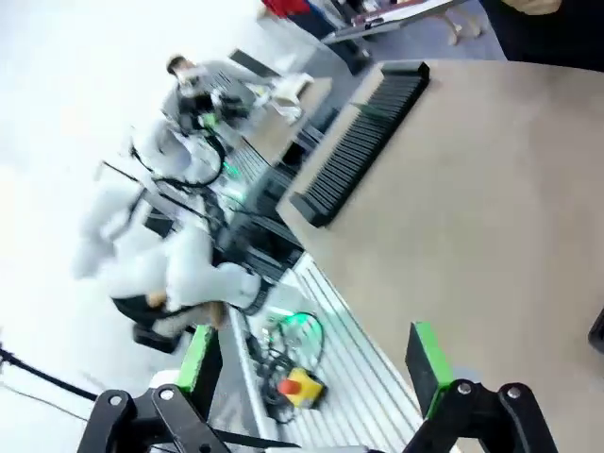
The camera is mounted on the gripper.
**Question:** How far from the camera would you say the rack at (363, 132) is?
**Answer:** About 32.4 inches.

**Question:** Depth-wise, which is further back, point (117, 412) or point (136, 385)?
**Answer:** Point (136, 385).

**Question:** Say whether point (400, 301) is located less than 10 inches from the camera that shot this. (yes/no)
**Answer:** No.

